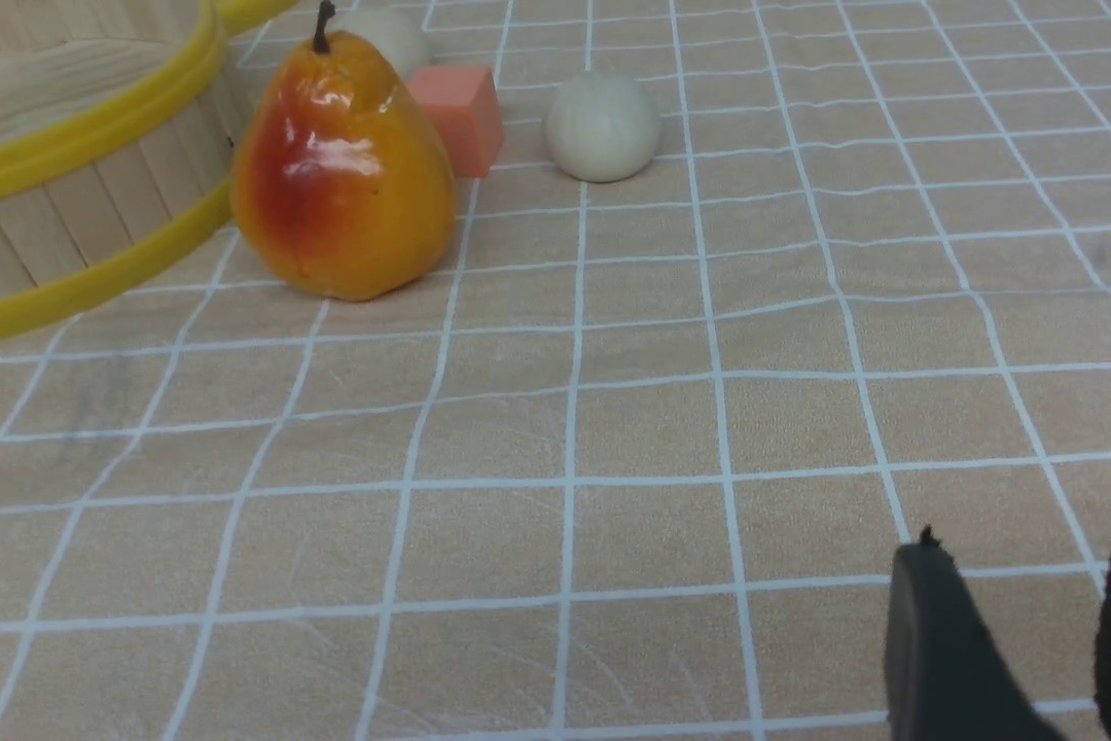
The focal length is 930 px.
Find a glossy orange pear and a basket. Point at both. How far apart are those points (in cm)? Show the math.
Glossy orange pear: pixel (345, 186), depth ≈ 32.3 cm
Basket: pixel (116, 101), depth ≈ 35.0 cm
Offset across the image ≈ 10.2 cm
Depth offset = 35.0 − 32.3 = 2.7 cm
Total distance = √(offset across the image² + depth offset²) = √(10.2² + 2.7²) = 10.6 cm
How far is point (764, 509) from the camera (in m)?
0.280
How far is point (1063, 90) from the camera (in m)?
0.456
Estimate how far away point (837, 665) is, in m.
0.244
